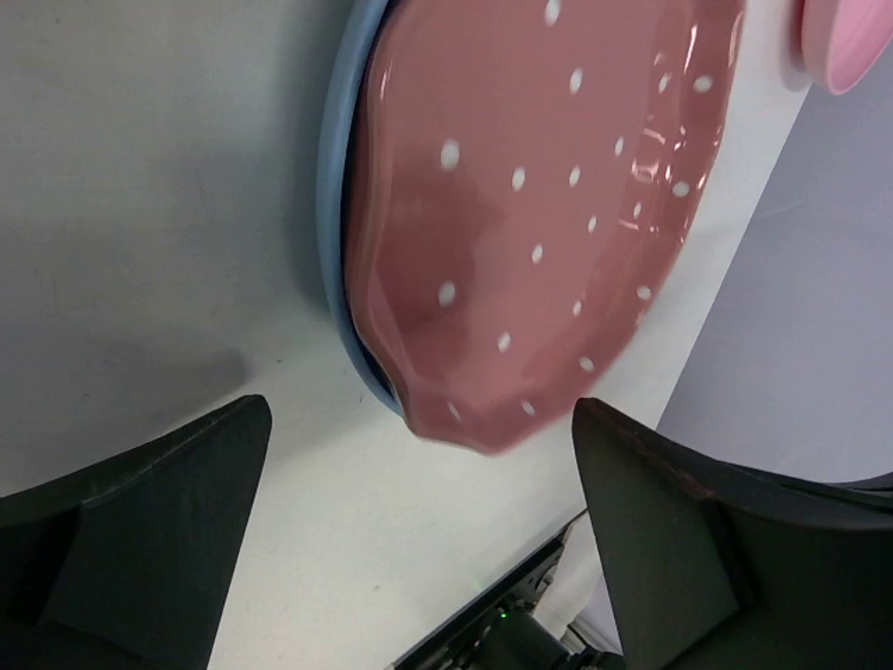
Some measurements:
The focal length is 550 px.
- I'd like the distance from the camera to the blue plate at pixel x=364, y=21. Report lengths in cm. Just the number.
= 11.0
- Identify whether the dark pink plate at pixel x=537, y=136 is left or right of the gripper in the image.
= right
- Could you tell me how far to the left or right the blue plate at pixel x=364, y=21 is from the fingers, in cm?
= left by 1.0
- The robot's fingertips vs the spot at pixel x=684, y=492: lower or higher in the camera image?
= higher
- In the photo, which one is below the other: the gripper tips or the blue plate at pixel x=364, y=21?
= the gripper tips
